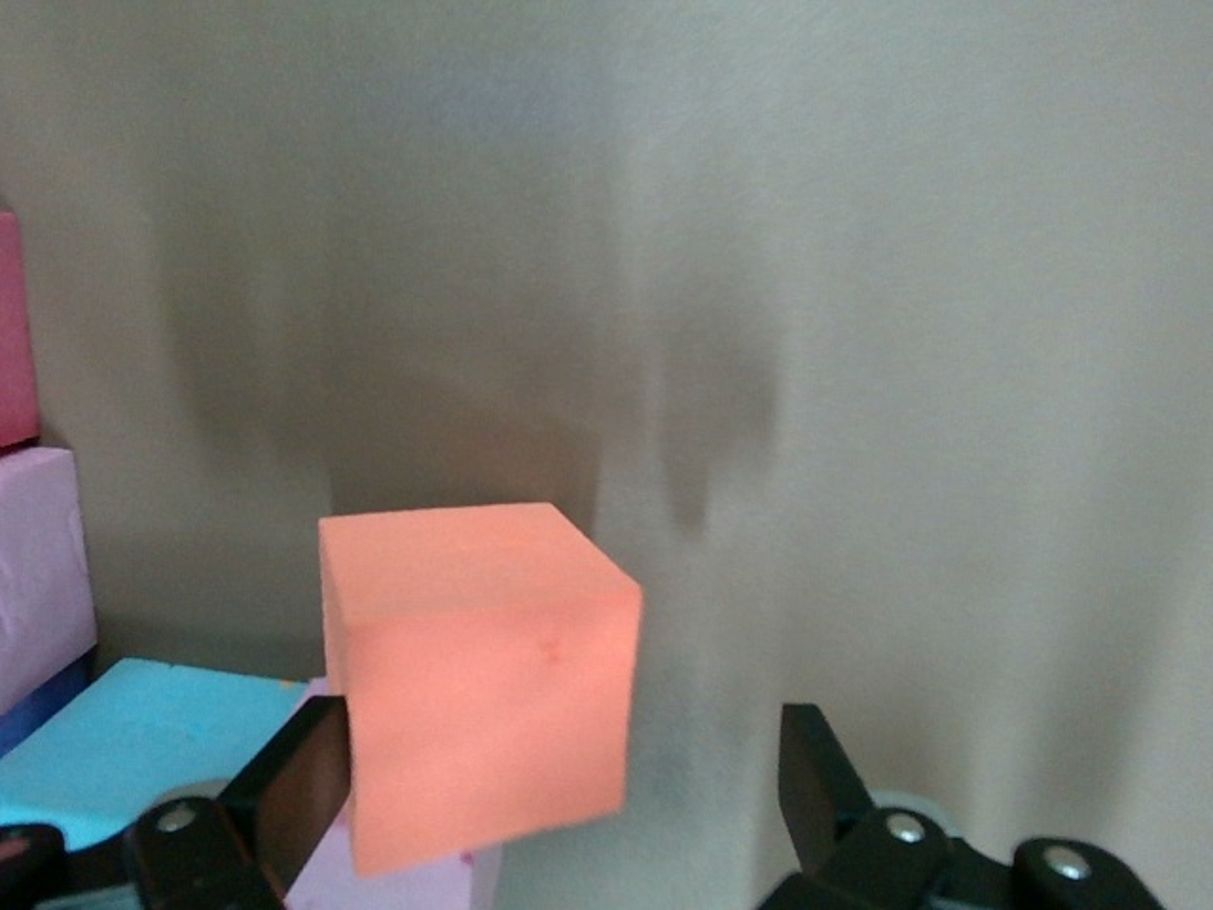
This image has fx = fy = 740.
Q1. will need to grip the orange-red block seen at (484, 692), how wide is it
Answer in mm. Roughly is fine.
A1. Probably around 61 mm.

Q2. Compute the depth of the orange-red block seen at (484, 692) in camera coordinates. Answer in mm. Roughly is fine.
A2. Looks like 152 mm.

